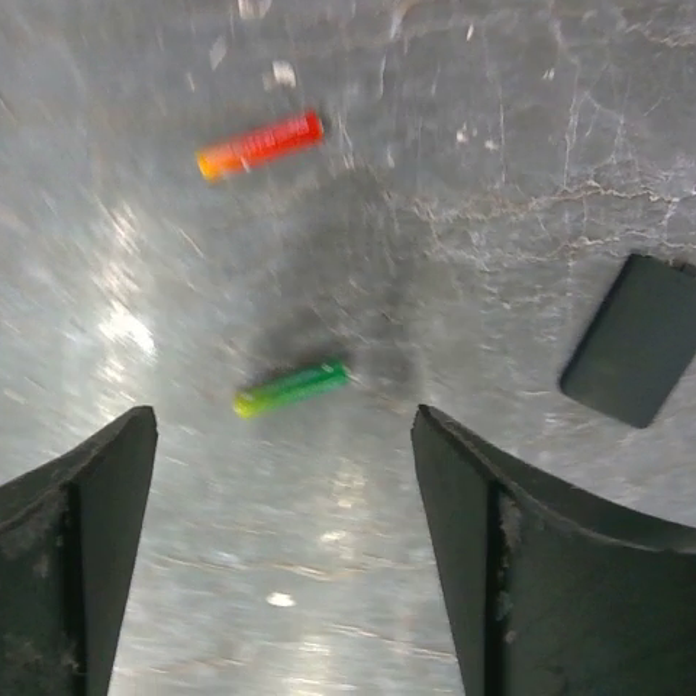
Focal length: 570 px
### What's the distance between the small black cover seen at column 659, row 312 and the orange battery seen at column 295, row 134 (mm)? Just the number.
143

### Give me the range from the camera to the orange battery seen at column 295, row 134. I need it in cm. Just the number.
18.7

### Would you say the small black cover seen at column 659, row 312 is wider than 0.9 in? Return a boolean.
true

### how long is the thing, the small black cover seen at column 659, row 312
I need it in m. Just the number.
0.059

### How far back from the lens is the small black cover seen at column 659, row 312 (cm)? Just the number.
20.0

